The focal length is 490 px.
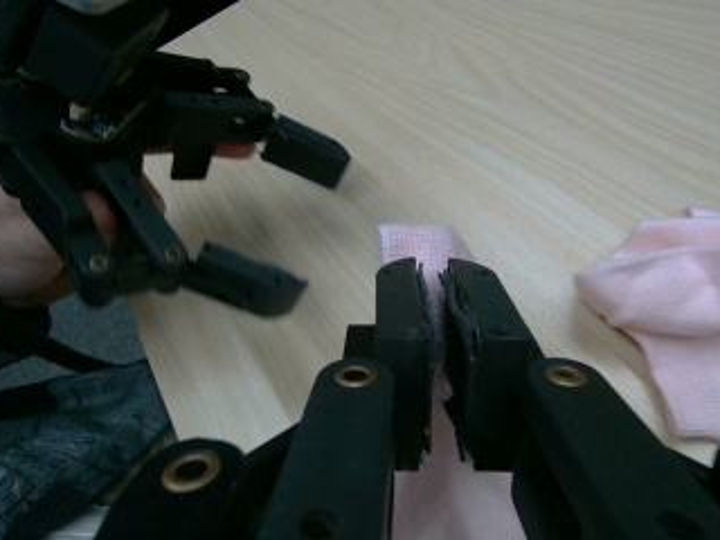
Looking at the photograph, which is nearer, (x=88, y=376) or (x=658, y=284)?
(x=658, y=284)

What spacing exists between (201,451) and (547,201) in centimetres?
21.0

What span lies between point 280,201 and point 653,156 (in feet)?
0.648

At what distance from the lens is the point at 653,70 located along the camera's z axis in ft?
0.848

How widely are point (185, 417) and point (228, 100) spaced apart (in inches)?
5.72

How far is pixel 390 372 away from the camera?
0.222 feet

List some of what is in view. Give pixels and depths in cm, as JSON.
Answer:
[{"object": "pinched sock", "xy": [424, 241], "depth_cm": 9.8}]

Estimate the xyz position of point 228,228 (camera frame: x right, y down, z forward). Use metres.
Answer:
(-0.075, -0.024, 0.287)

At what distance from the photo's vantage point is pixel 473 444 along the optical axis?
74 mm

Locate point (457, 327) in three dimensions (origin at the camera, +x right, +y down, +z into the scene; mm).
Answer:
(16, 10, 80)

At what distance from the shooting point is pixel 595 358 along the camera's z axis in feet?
0.602

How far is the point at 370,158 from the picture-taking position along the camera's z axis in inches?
11.22

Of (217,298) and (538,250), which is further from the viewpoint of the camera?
(538,250)

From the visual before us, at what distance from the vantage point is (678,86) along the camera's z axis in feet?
0.812

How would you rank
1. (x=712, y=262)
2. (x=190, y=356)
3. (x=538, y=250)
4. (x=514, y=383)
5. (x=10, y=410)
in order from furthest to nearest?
(x=10, y=410) > (x=190, y=356) > (x=538, y=250) > (x=712, y=262) > (x=514, y=383)

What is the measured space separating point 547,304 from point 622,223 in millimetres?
54

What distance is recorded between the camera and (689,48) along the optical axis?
0.856ft

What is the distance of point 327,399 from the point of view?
0.063 m
